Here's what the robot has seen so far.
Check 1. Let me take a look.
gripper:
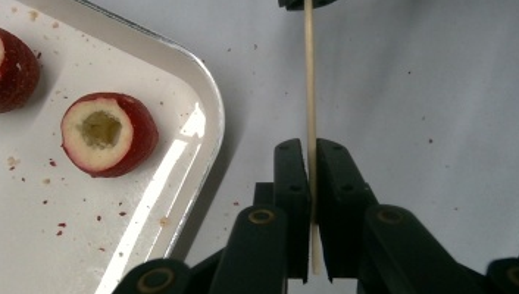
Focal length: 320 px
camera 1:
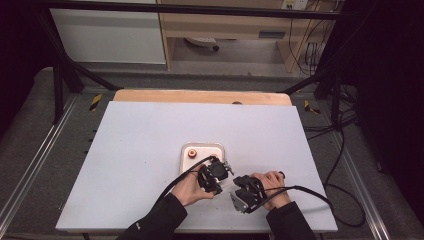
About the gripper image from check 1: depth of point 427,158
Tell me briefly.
The z-distance from the camera to point 427,158 is 13.4 centimeters.

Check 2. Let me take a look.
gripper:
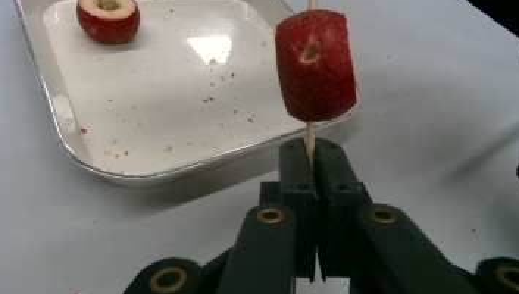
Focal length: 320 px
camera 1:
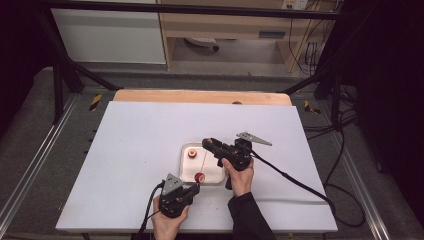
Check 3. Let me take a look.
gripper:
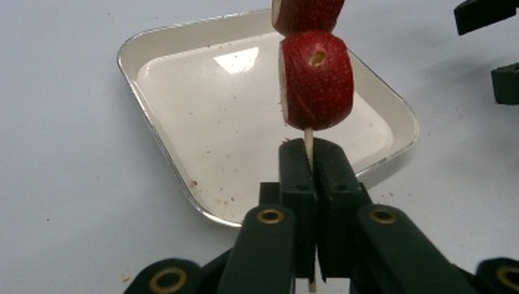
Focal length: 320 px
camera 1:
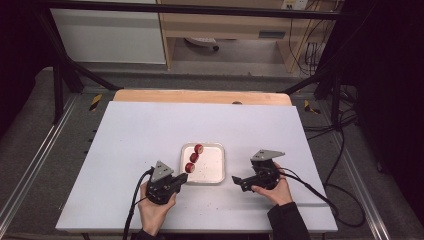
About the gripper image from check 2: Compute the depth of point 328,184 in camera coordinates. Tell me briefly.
In camera coordinates, point 328,184 has a depth of 7.6 centimeters.

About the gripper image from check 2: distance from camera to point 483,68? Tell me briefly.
Along the camera's viewing axis, point 483,68 is 28.9 centimeters out.

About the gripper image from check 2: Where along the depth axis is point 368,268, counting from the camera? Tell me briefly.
From where the picture was taken, point 368,268 is about 6.4 centimeters away.

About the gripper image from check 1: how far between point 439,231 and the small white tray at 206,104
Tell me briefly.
The estimated distance from the small white tray at 206,104 to point 439,231 is 11.2 centimeters.

